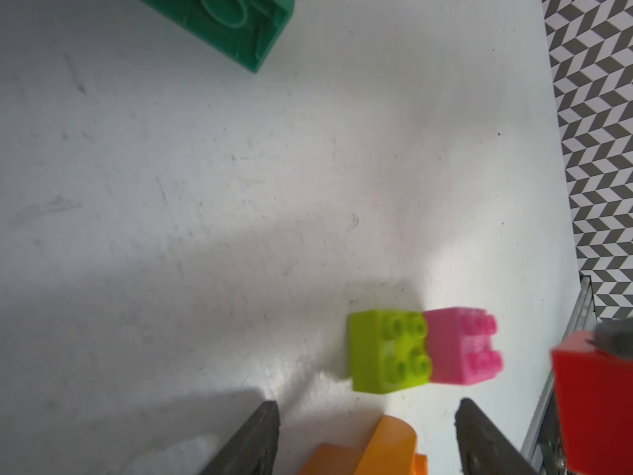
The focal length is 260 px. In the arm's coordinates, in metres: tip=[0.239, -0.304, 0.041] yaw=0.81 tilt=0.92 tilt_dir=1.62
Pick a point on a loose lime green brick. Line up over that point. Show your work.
Loose lime green brick: at (386, 350)
Spot straight below the gripper: (319, 389)
Error right in the picture ≈ 0.020 m
Error up in the picture ≈ 0.015 m
Picture right, in the arm's axes = (cos(yaw), sin(yaw)) = (cos(0.81), sin(0.81)) = (0.689, 0.724)
Picture up, in the arm's axes = (-sin(yaw), cos(yaw)) = (-0.724, 0.689)
Move = error right × picture right + error up × picture up = 0.020 × (0.689, 0.724) + 0.015 × (-0.724, 0.689) = (0.003, 0.025) m
Target = tip + move = (0.239, -0.304) + (0.003, 0.025) = (0.242, -0.279) m
Length of the move = √(0.003² + 0.025²) = 0.025 m
Lined up already (within 0.02 m)? 0.025 ≥ 0.02, so no
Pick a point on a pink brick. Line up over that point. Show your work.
Pink brick: at (462, 344)
Spot straight below the gripper: (319, 389)
Error right in the picture ≈ 0.053 m
Error up in the picture ≈ 0.016 m
Picture right, in the arm's axes = (cos(yaw), sin(yaw)) = (cos(0.81), sin(0.81)) = (0.689, 0.724)
Picture up, in the arm's axes = (-sin(yaw), cos(yaw)) = (-0.724, 0.689)
Move = error right × picture right + error up × picture up = 0.053 × (0.689, 0.724) + 0.016 × (-0.724, 0.689) = (0.025, 0.049) m
Target = tip + move = (0.239, -0.304) + (0.025, 0.049) = (0.264, -0.255) m
Length of the move = √(0.025² + 0.049²) = 0.055 m
Lined up already (within 0.02 m)? 0.055 ≥ 0.02, so no
